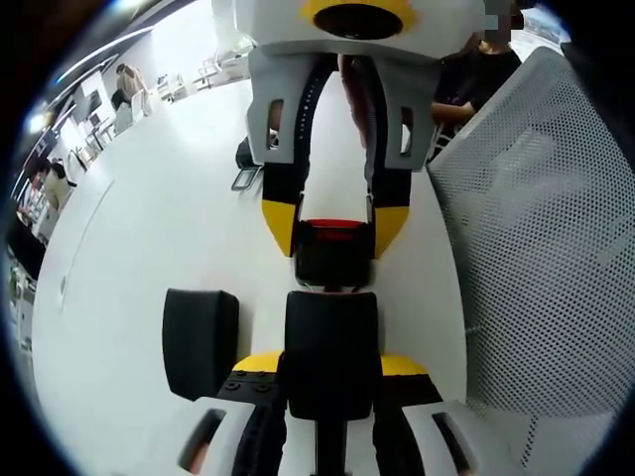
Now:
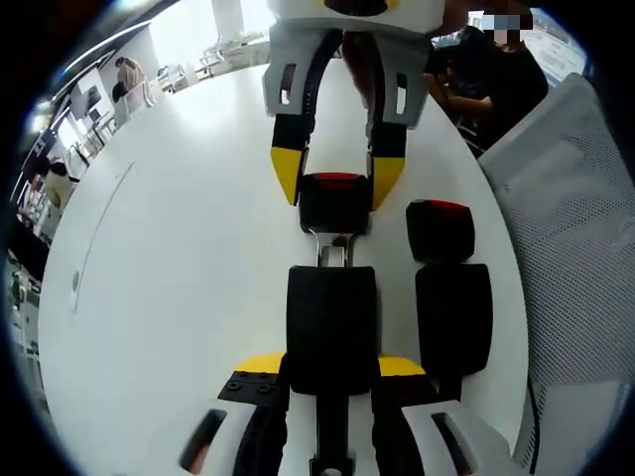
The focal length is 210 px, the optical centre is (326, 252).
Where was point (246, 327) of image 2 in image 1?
[157, 330]
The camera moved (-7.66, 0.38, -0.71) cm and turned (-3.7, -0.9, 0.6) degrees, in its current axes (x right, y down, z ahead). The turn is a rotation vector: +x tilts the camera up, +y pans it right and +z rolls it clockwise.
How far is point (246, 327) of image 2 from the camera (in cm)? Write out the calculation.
In image 1: (157, 330)
Lens distortion: too large to triangulate
Depth ≈ 13.0 cm
